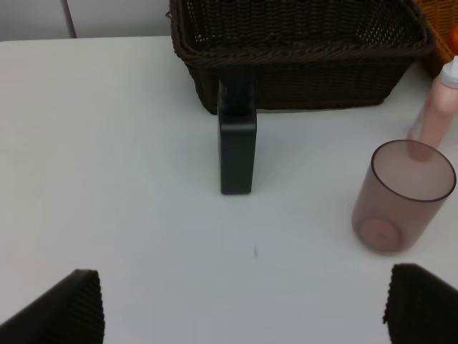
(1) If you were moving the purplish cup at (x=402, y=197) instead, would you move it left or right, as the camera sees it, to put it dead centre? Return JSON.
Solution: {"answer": "left"}
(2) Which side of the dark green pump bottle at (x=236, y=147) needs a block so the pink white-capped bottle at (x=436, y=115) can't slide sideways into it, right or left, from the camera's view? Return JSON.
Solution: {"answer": "right"}
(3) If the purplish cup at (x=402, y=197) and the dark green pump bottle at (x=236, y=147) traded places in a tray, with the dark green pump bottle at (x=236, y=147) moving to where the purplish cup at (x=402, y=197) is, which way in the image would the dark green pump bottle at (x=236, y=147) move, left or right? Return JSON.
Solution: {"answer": "right"}
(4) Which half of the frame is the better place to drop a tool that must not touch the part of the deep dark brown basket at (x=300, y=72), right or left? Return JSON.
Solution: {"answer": "left"}
